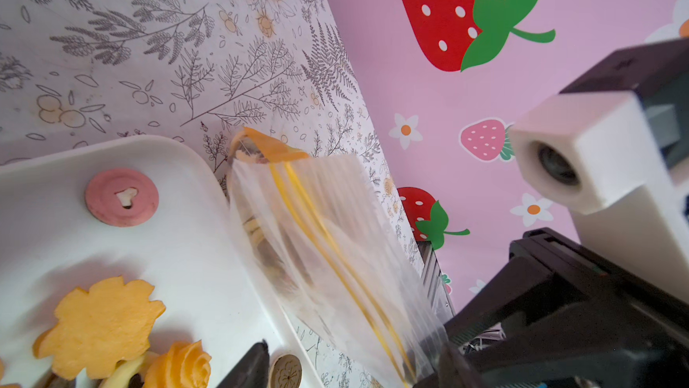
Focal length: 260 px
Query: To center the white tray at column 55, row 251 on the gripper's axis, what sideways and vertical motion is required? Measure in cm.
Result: 14.1 centimetres left, then 1.3 centimetres up.
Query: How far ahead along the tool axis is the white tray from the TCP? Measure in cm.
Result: 3.9 centimetres.
